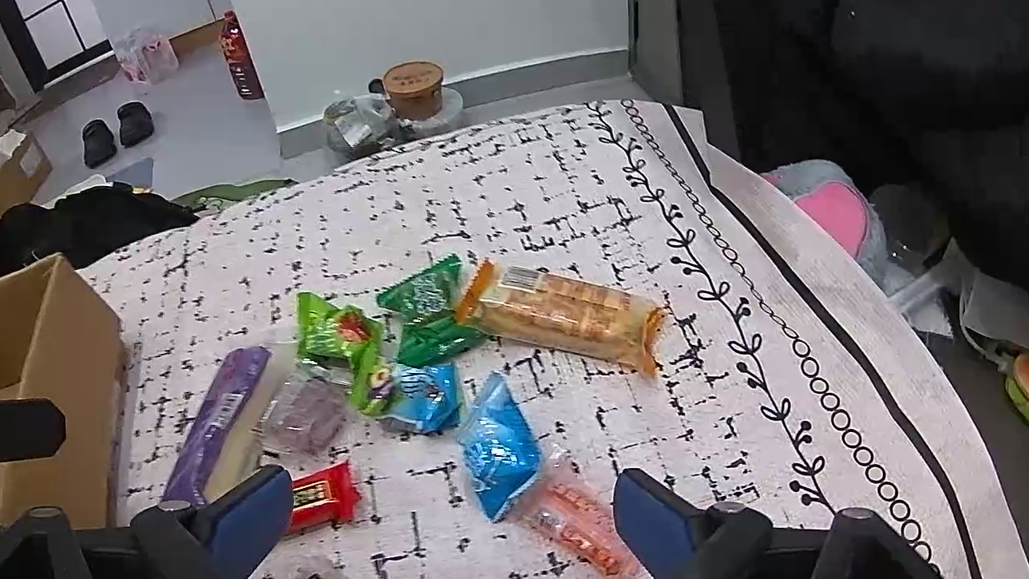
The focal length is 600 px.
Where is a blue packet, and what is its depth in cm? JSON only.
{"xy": [500, 451], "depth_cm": 25.9}
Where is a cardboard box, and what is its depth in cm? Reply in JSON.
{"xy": [57, 350], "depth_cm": 29.8}
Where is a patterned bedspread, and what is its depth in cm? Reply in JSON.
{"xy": [793, 401], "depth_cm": 26.0}
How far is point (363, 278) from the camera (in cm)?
38.6
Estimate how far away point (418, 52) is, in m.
1.318
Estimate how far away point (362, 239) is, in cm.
40.9
